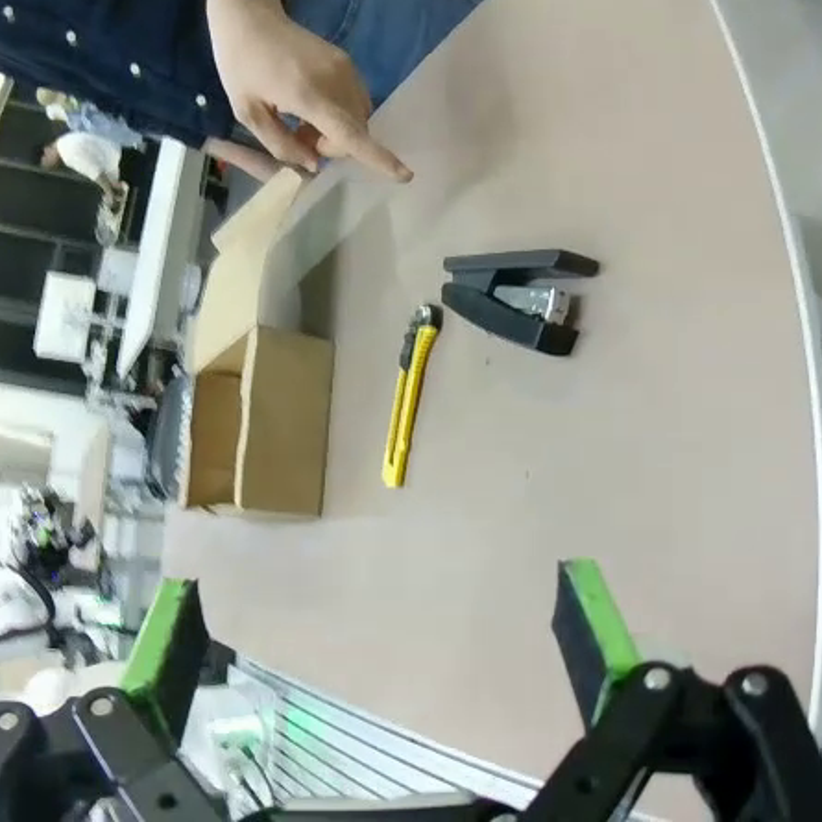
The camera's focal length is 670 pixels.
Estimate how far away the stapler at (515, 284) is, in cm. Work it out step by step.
Actual size ≈ 5.5 cm
Edges: (498, 336), (526, 252)
Apparent size = √((526 - 498)² + (336 - 252)²) = 89 px
Distance = focal length × actual size / apparent size = 670 × 5.5 / 89 = 41.4 cm
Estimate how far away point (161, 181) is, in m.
2.37
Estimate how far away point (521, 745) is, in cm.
34.8
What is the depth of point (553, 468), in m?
0.38
